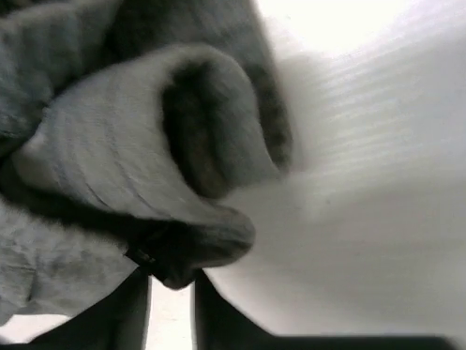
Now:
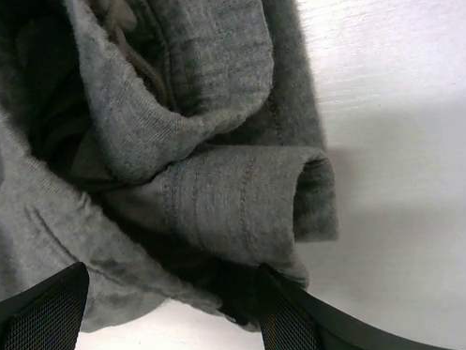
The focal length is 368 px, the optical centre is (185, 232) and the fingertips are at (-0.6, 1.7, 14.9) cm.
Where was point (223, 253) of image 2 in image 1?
[125, 209]
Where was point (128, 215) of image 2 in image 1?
[29, 179]
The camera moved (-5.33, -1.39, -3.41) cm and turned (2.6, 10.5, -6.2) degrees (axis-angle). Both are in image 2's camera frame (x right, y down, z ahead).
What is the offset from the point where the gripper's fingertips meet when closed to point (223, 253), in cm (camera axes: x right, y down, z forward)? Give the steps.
In image 1: (125, 209)
Lens distortion: small
Corrected for the turn = (125, 209) rotated by (-2.6, -10.5, 6.2) degrees = (55, 215)
Disparity in x = 55 - 223 = -168 px
Pixels from centre = 55 - 185 = -130 px
Depth = (focal length * move right - pixels from centre * move ahead) / disparity = (368 * (-5.33) - (-130) * (-3.41)) / (-168) = (-1961.44 - 443.3) / (-168) = -2404.74 / (-168) = 14.3 cm
Right of the camera = (x - centre x) * depth / focal length = (223 - 185) * 14.3 / 368 = 1.5 cm
Down from the camera = (y - centre y) * depth / focal length = (253 - 232) * 14.3 / 368 = 0.8 cm
From the fingertips = (right, down, depth) - fingertips = (1.5, 0.8, 14.3) - (-0.6, 1.7, 14.9) = (2.1, -0.9, -0.6) cm
Is that point where the fingertips would close? maybe
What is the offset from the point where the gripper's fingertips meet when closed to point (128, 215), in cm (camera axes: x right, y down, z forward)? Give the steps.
In image 1: (29, 179)
Lens distortion: small
Corrected for the turn = (29, 179) rotated by (-2.6, -10.5, 6.2) degrees = (-50, 170)
Disparity in x = -50 - 128 = -178 px
Pixels from centre = -50 - 185 = -235 px
Depth = (focal length * move right - pixels from centre * move ahead) / disparity = (368 * (-5.33) - (-235) * (-3.41)) / (-178) = (-1961.44 - 801.35) / (-178) = -2762.79 / (-178) = 15.5 cm
Right of the camera = (x - centre x) * depth / focal length = (128 - 185) * 15.5 / 368 = -2.4 cm
Down from the camera = (y - centre y) * depth / focal length = (215 - 232) * 15.5 / 368 = -0.7 cm
From the fingertips = (right, down, depth) - fingertips = (-2.4, -0.7, 15.5) - (-0.6, 1.7, 14.9) = (-1.8, -2.4, 0.6) cm
Is that point where the fingertips would close? no
